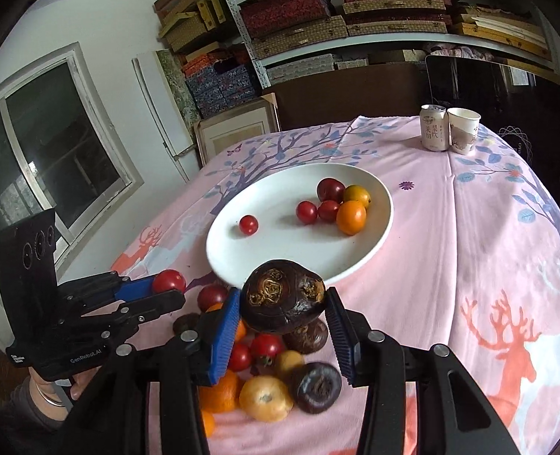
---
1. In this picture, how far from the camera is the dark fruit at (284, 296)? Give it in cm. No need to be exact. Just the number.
11
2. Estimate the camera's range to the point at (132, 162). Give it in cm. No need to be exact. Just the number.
117
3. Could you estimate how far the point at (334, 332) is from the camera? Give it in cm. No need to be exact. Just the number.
9
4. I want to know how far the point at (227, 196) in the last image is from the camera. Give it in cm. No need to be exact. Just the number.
48
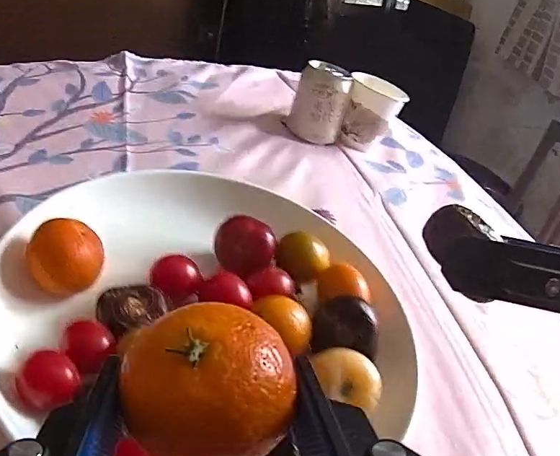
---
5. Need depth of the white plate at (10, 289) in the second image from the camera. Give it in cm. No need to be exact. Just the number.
21
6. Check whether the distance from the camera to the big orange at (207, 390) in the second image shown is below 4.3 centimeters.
no
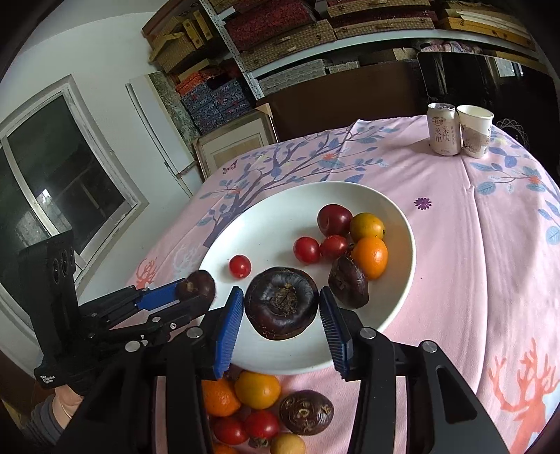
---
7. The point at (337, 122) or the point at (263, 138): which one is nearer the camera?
point at (337, 122)
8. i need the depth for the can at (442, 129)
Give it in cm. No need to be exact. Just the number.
26
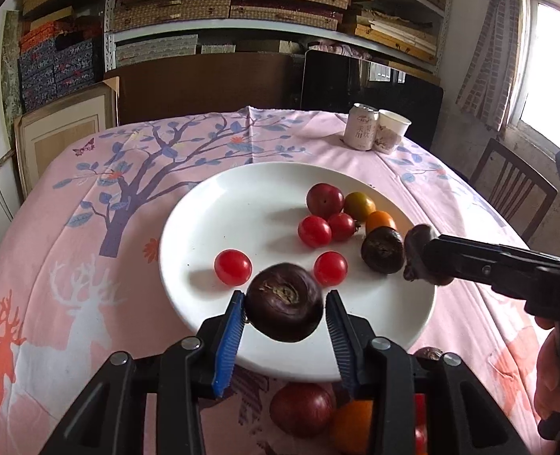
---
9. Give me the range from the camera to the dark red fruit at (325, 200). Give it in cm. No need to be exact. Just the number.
25
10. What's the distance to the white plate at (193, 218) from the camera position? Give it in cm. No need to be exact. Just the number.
23
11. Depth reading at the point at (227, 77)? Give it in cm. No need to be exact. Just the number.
96
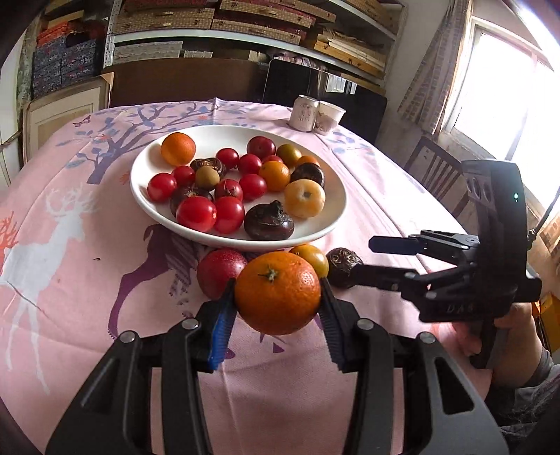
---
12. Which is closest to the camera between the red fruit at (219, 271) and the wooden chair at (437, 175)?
red fruit
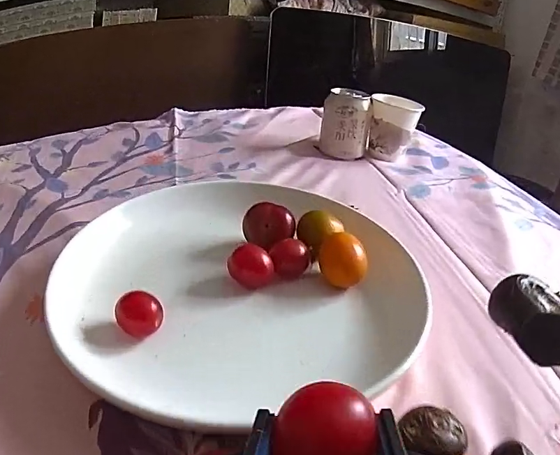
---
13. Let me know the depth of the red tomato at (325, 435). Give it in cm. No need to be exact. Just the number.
10
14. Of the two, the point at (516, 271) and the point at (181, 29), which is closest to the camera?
point at (516, 271)
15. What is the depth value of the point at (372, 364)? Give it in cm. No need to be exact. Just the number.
24
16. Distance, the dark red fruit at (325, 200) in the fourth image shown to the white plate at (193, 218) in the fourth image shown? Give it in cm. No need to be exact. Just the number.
14
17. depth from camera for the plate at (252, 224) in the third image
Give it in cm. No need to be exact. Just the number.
32
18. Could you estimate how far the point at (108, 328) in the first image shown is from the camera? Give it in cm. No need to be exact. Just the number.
11
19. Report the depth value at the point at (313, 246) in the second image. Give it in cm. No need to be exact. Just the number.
29
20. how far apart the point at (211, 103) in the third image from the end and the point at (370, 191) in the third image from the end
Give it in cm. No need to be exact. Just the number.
100
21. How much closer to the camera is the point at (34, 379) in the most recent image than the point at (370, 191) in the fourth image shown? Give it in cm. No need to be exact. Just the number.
7
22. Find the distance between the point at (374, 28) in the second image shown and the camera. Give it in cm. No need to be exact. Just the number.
127
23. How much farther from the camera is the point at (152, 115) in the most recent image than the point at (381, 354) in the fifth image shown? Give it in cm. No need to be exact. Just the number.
114
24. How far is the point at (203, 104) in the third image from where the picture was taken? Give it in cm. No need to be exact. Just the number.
126
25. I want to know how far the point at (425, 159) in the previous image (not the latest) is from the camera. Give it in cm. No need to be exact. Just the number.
78
